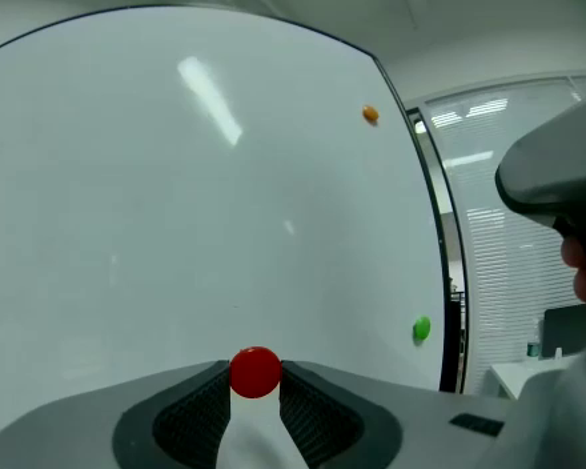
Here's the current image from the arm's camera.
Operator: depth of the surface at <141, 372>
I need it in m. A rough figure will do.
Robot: Approximately 0.10 m.
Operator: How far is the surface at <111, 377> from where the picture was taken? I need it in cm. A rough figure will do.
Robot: The camera is 9 cm from the surface at <111, 377>.
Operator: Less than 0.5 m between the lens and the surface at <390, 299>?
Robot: yes
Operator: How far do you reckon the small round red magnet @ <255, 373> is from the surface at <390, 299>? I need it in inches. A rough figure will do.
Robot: That's roughly 7 in.
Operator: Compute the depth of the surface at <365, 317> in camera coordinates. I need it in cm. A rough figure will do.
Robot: I'd say 19 cm.
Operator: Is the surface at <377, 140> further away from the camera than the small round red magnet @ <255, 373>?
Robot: yes
